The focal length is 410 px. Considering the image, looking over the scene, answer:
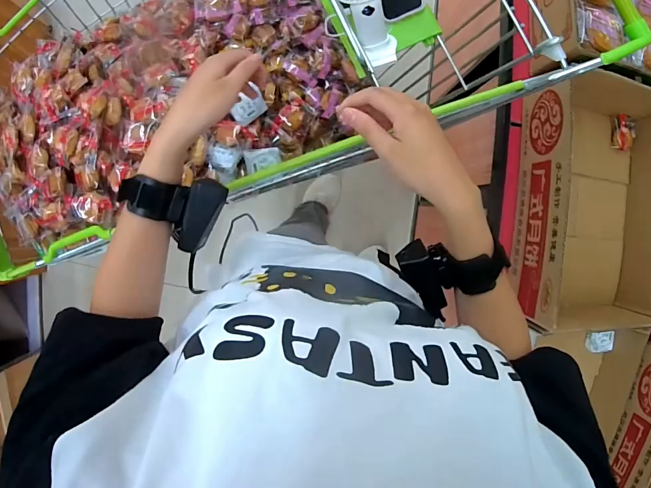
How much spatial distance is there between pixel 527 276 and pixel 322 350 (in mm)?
491

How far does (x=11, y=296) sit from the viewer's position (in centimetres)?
117.7

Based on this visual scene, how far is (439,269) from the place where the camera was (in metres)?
0.37

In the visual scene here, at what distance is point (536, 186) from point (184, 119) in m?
0.52

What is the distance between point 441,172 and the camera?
12.49 inches

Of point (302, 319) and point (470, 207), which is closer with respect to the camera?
point (302, 319)

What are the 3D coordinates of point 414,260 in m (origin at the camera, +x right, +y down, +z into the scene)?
(0.079, 0.016, 0.365)

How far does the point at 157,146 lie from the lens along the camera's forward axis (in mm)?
336

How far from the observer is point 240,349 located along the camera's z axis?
0.22 meters

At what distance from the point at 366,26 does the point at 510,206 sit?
0.38m

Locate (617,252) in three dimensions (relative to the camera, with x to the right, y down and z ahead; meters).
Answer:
(0.561, 0.041, 0.653)

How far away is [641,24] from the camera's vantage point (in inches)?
13.04

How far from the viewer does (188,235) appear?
0.37 m

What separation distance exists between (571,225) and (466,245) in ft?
1.47

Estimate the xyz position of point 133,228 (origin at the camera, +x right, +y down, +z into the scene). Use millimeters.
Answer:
(-170, -9, 337)

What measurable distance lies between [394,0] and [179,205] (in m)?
0.45

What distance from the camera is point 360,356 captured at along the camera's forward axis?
0.23m

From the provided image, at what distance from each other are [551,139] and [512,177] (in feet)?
0.38

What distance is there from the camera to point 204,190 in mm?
358
